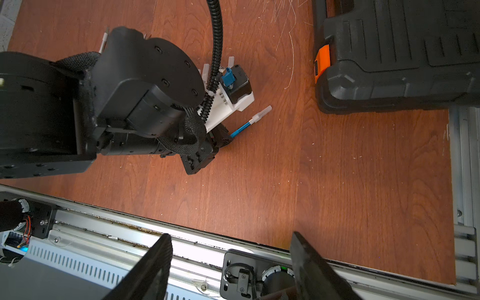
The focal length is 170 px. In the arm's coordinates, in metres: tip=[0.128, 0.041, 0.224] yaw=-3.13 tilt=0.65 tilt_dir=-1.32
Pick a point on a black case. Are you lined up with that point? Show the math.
Black case: at (405, 55)
Spot straight below the gripper: (253, 198)
Error right in the image ≈ 0.206 m
Error up in the image ≈ 0.184 m
Image right, in the arm's axes = (cos(yaw), sin(yaw)) = (cos(-3.13), sin(-3.13)) = (-1.000, -0.012)
Image up, in the arm's axes = (-sin(yaw), cos(yaw)) = (0.012, -1.000)
Move = error right × image right + error up × image up = 0.206 × (-1.000, -0.012) + 0.184 × (0.012, -1.000) = (-0.204, -0.186) m
New position = tip + move = (0.128, 0.041) + (-0.204, -0.186) = (-0.076, -0.145) m
Distance to move = √((-0.204)² + (-0.186)²) = 0.276 m
Lined up (within 0.02 m)? 0.276 ≥ 0.02, so no
